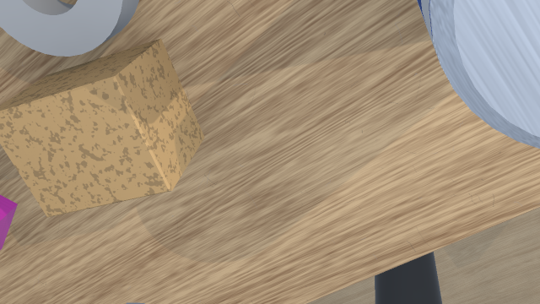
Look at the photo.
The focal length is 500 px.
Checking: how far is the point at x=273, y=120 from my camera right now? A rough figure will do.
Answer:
24 centimetres or so.
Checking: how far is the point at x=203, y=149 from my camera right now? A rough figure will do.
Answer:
25 centimetres or so.
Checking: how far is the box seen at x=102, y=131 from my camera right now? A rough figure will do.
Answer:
20 centimetres or so.
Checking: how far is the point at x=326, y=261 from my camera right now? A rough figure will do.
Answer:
28 centimetres or so.
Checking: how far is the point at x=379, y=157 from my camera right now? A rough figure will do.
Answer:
24 centimetres or so.
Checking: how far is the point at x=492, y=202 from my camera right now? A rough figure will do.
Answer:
24 centimetres or so.
